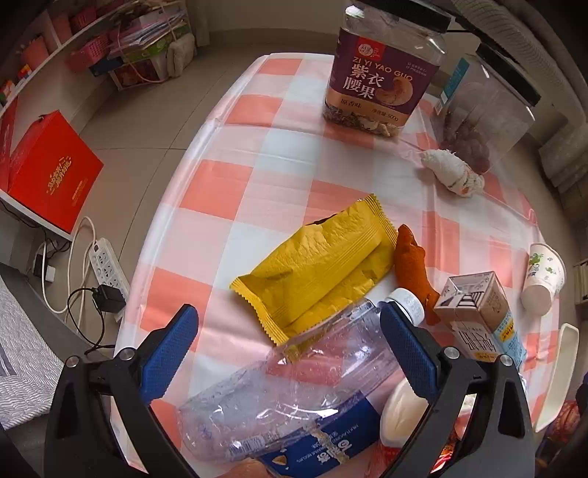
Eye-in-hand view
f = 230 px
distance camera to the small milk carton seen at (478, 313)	10 centimetres
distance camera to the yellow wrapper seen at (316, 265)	15 centimetres
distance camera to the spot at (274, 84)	25 centimetres
